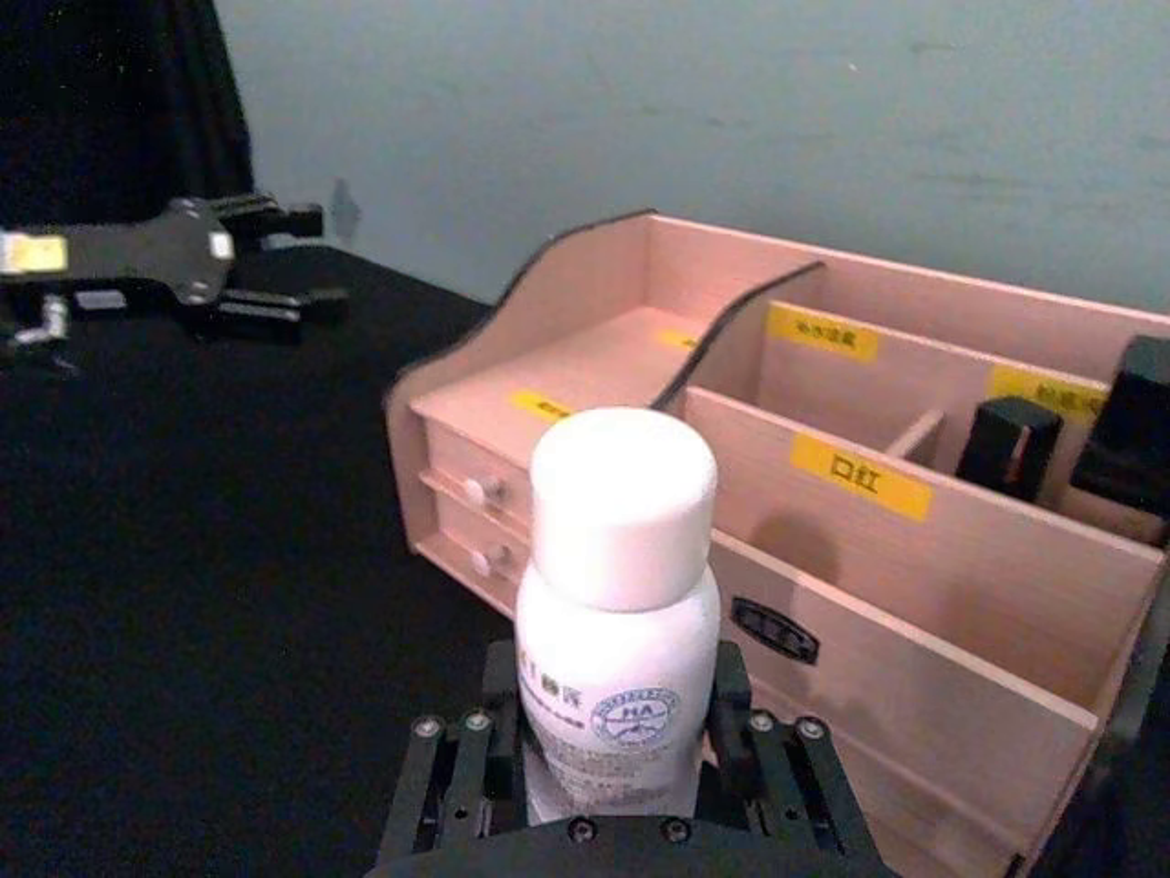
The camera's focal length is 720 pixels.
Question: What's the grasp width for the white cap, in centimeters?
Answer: 2.9 centimetres

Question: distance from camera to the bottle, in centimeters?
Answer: 11.9 centimetres

